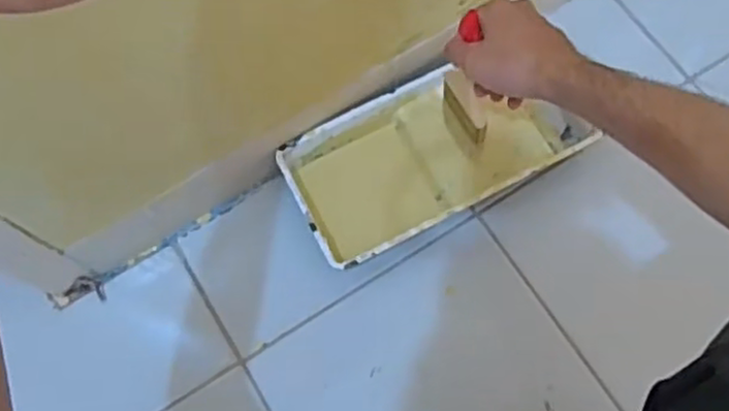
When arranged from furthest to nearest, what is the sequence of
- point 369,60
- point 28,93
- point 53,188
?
point 369,60
point 53,188
point 28,93

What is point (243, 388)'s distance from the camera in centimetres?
75.4

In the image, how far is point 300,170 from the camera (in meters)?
0.818

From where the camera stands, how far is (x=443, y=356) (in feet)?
2.481

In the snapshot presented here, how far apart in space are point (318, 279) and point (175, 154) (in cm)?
20.5

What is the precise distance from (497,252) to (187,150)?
0.346 m

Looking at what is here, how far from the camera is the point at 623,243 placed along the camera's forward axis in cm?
77.1

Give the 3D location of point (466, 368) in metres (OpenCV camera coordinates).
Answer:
(0.106, 0.169, 0.752)

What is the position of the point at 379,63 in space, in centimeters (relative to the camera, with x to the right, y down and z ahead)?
(1.5, -14.7, 74.9)

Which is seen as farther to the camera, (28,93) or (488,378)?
(488,378)

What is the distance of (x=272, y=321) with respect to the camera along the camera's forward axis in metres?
0.777

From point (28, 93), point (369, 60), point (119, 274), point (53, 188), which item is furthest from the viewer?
point (119, 274)

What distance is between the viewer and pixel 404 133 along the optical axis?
823mm

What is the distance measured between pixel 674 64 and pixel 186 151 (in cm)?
57.2

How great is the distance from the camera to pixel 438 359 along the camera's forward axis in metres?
0.756

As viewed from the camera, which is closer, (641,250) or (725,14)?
(641,250)

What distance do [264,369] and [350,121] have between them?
28.2cm

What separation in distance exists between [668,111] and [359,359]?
0.434 m

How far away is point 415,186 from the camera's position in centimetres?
80.8

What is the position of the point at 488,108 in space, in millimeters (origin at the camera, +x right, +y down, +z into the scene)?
(135, -105, 784)

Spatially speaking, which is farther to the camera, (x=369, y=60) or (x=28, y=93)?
(x=369, y=60)

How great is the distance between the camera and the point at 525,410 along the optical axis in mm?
735

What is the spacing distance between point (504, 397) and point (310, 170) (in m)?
0.321
